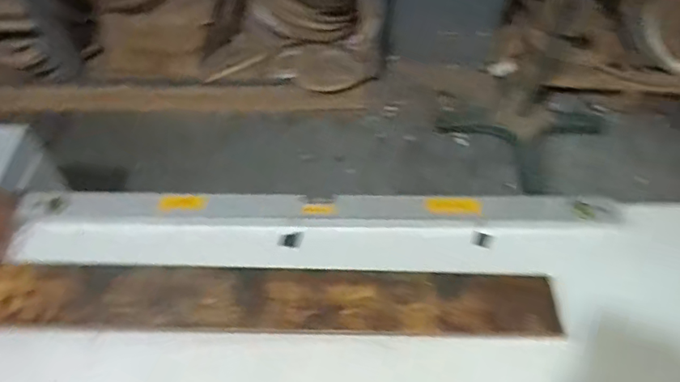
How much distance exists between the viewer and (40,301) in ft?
2.417

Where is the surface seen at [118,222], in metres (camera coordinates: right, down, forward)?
(-0.361, 0.052, 0.870)

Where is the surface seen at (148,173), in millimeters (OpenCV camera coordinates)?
(-728, -66, 2031)

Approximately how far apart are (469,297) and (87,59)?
2.094 metres

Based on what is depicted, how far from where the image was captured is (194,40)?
7.438 feet

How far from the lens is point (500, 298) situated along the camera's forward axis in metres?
0.817

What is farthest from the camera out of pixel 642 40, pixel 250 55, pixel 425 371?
pixel 250 55

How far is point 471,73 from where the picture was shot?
2193mm

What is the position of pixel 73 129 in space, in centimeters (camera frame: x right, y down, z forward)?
(-95.6, -21.9, 191.4)

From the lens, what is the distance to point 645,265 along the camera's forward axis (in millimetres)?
817

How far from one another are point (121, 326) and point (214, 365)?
14.4cm

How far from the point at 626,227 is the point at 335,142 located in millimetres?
1292

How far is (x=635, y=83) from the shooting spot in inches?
80.87

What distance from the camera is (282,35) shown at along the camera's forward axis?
2.243 m

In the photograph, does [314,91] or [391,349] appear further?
[314,91]

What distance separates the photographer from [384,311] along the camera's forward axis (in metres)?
0.772

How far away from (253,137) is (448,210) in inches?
53.02

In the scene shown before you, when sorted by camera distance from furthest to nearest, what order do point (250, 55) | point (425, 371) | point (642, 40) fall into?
1. point (250, 55)
2. point (642, 40)
3. point (425, 371)

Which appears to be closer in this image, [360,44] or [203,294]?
[203,294]

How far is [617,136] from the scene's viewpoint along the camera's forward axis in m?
2.102

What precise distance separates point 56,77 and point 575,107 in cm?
216.8

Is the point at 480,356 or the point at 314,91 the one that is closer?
the point at 480,356

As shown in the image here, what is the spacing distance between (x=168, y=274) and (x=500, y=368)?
481 millimetres
